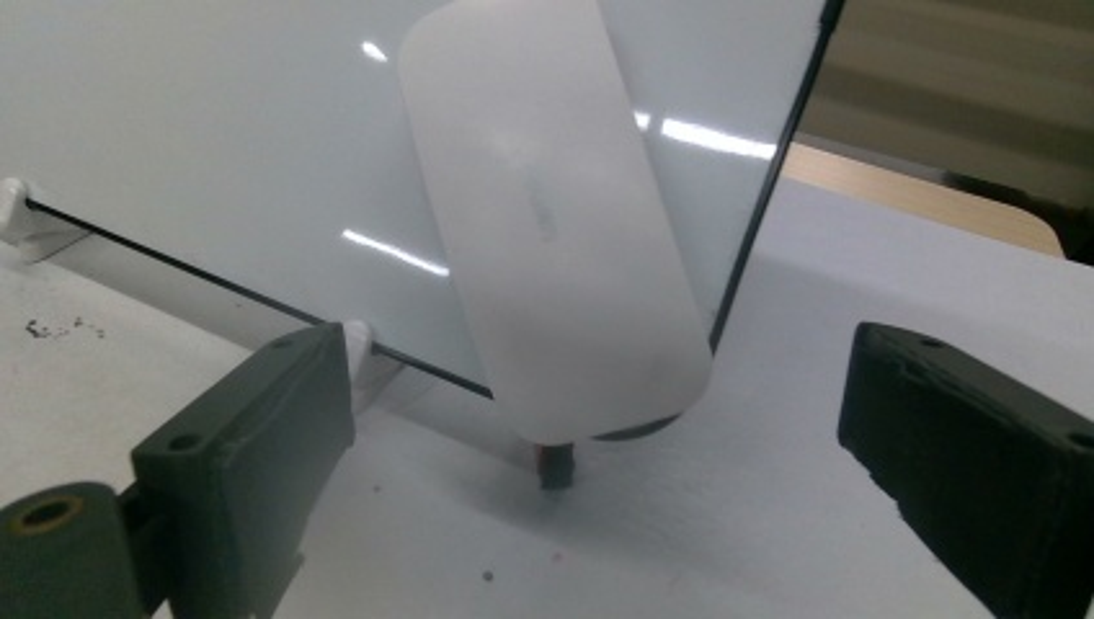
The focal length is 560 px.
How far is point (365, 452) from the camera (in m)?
0.195
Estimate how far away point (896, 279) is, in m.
0.289
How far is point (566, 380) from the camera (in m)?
0.154
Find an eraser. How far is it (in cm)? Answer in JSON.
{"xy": [553, 220], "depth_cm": 15.5}
